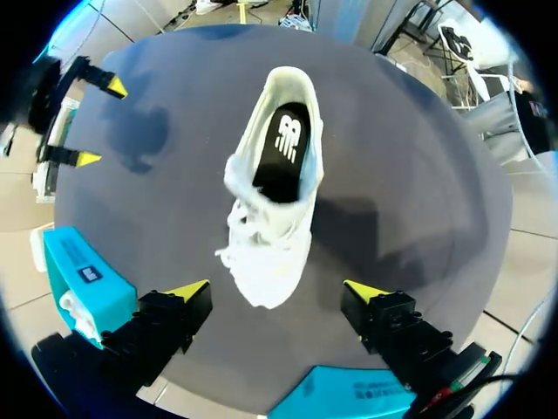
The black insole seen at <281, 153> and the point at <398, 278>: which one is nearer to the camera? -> the black insole seen at <281, 153>
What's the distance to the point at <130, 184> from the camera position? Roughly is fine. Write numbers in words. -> eleven inches
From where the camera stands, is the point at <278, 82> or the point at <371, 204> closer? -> the point at <278, 82>
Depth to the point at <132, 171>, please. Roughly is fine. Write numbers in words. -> eleven inches
